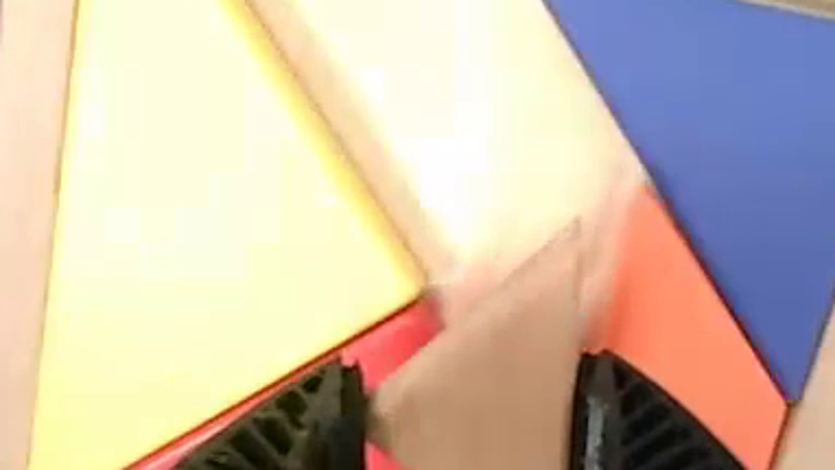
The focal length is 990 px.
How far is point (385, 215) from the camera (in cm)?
13.6
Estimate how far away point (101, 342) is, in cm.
14.0
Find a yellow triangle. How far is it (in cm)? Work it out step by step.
Location: (224, 250)
Opposite edges: (62, 167), (373, 201)
Size in the image = sqrt((373 - 62)^2 + (201 - 167)^2) = 313 px
Actual size ≈ 4.2 cm
Depth = focal length * actual size / size in the image = 990 * 4.2 / 313 = 13.3 cm
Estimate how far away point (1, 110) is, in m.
0.132
